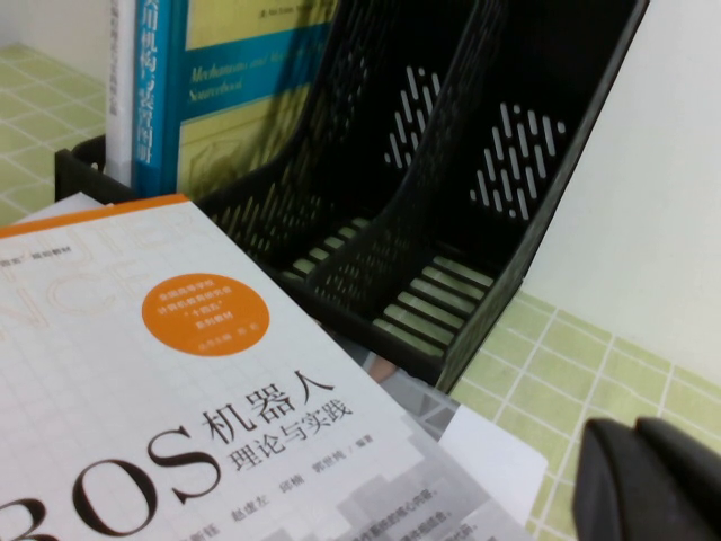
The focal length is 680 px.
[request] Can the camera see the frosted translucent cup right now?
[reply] No
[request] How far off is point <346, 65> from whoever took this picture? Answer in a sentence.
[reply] Point <346, 65> is at a depth of 401mm.
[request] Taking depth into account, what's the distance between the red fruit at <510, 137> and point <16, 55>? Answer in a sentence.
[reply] I don't see the red fruit anywhere in the frame.
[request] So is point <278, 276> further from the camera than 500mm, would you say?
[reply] No
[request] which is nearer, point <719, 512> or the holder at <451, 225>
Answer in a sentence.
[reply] Comparing how far point <719, 512> and the holder at <451, 225> are from the camera, the nearer is point <719, 512>.
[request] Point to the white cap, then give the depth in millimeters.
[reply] The camera can't see the white cap from here.
